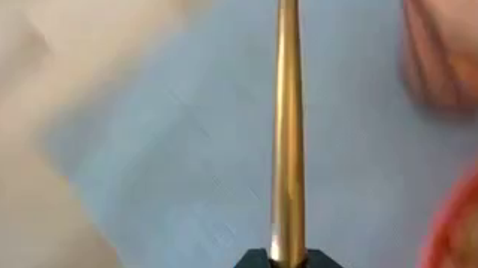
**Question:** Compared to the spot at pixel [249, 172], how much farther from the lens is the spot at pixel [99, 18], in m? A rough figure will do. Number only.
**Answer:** 0.04

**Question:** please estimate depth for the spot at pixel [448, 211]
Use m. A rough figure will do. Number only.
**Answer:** 0.18

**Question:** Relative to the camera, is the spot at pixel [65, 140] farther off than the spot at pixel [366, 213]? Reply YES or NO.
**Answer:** YES.

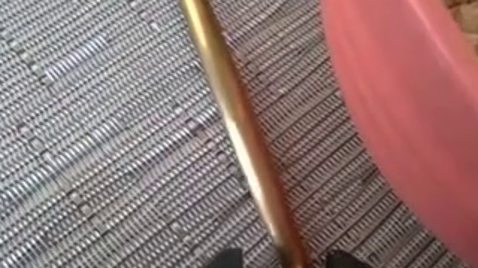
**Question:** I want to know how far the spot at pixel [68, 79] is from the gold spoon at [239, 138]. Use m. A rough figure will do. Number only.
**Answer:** 0.04

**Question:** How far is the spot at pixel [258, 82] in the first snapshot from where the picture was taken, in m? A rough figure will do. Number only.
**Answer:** 0.28

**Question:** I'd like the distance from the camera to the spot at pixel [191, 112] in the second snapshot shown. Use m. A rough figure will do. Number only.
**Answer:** 0.11

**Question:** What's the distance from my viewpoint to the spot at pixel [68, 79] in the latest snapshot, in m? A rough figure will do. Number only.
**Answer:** 0.11

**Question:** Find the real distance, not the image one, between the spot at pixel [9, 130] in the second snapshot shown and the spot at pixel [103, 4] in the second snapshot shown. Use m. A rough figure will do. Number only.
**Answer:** 0.04

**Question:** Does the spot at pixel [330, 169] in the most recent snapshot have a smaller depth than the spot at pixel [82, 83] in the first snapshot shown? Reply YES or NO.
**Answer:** YES.

